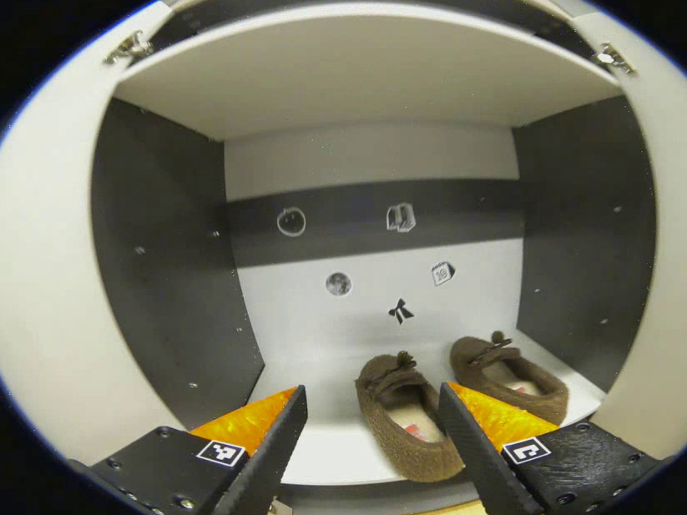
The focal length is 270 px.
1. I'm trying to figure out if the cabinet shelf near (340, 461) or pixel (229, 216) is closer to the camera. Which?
the cabinet shelf near (340, 461)
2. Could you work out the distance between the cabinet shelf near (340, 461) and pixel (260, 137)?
about 52 centimeters
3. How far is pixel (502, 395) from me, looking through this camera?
about 21 centimeters
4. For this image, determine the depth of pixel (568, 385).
about 24 centimeters
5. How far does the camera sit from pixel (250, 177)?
about 39 centimeters
